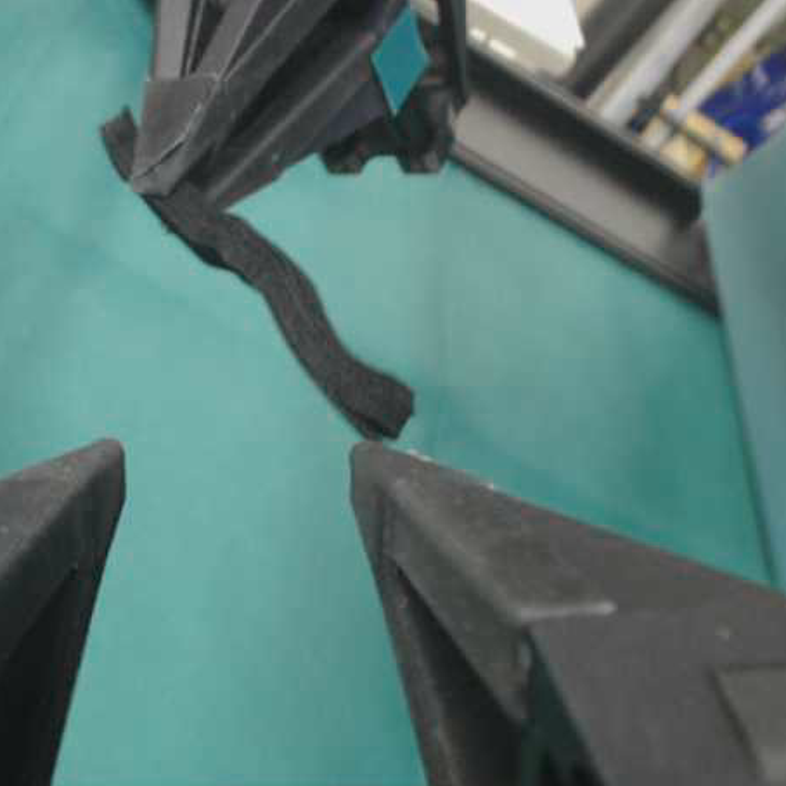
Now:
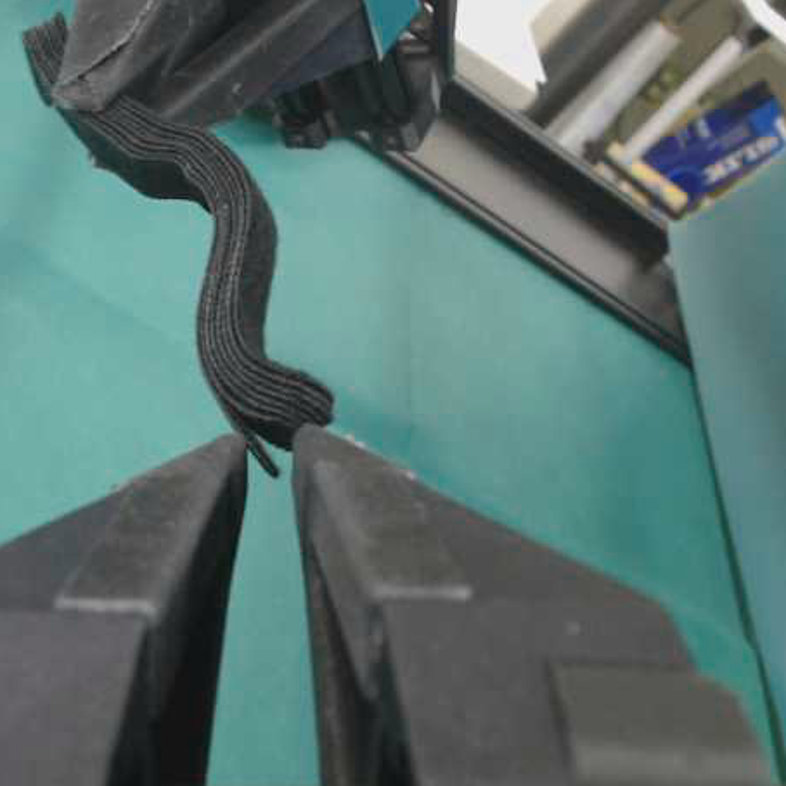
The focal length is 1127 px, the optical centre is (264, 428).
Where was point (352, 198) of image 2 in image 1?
[388, 178]
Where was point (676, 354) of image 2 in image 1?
[707, 309]
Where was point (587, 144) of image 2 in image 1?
[641, 101]
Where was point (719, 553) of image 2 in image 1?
[746, 500]
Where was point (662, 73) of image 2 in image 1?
[717, 21]
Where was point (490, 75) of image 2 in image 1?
[528, 47]
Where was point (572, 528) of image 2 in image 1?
[599, 481]
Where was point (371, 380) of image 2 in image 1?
[407, 349]
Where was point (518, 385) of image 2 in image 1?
[549, 348]
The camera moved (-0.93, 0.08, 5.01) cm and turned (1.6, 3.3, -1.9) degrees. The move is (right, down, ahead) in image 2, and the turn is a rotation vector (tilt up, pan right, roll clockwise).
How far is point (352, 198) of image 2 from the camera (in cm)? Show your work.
Match in image 1: (388, 178)
Lens distortion: small
Corrected for the turn = (388, 178) rotated by (-1.6, -3.3, 1.9) degrees = (330, 215)
Shift in x = 330 − 352 = -22 px
Pixels from centre = 330 − 264 = 66 px
Depth = (focal length × move right − pixels from centre × move ahead) / shift = (1127 × (-0.93) − 66 × 5.01) / (-22) = (-1048.11 − 330.66) / (-22) = -1378.77 / (-22) = 62.7 cm
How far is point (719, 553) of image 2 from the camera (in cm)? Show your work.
Match in image 1: (746, 500)
Lens distortion: small
Corrected for the turn = (746, 500) rotated by (-1.6, -3.3, 1.9) degrees = (669, 544)
Shift in x = 669 − 719 = -50 px
Pixels from centre = 669 − 264 = 405 px
Depth = (focal length × move right − pixels from centre × move ahead) / shift = (1127 × (-0.93) − 405 × 5.01) / (-50) = (-1048.11 − 2029.05) / (-50) = -3077.16 / (-50) = 61.5 cm
